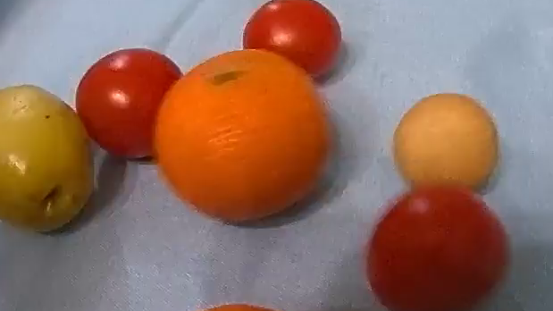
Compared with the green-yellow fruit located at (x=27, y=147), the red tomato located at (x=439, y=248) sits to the right in the photo.
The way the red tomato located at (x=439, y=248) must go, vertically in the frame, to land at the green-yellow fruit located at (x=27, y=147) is up.
